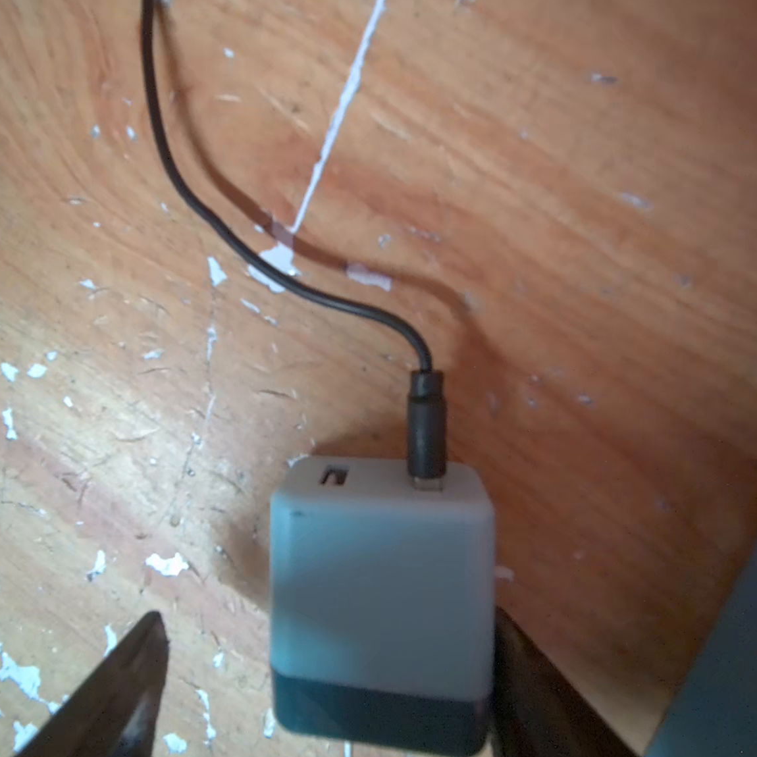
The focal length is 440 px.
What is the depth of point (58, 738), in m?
0.064
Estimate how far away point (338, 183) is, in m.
0.094
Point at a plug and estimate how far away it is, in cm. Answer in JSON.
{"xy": [384, 552], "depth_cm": 7.8}
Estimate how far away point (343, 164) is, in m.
0.094
